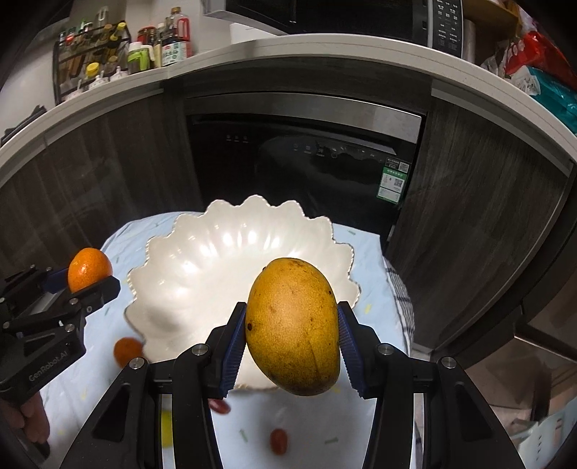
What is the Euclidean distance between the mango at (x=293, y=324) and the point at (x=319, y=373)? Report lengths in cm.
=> 2.6 cm
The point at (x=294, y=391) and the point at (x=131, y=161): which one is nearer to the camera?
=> the point at (x=294, y=391)
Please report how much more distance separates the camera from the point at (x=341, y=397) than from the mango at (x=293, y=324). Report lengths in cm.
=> 10.2 cm
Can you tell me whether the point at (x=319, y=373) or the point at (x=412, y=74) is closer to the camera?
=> the point at (x=319, y=373)
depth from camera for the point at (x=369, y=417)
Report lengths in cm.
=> 17.5 cm
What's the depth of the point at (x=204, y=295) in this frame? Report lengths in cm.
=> 29.1 cm
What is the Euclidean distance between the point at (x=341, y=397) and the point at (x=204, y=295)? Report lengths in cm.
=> 22.1 cm
